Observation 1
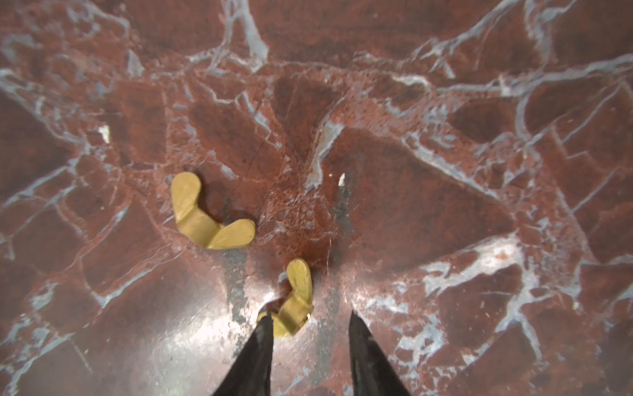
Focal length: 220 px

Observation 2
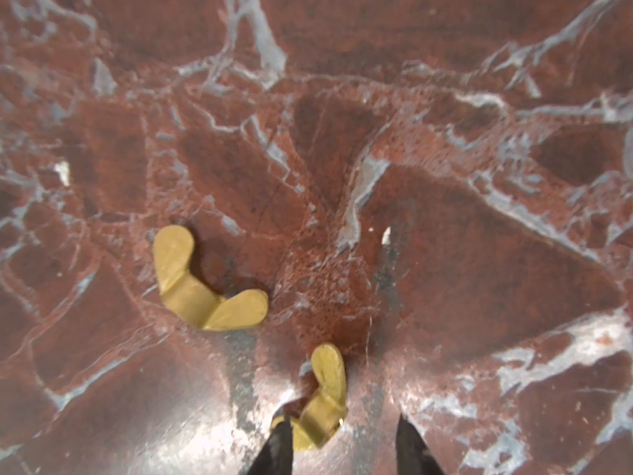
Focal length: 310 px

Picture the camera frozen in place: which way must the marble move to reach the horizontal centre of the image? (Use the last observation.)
left
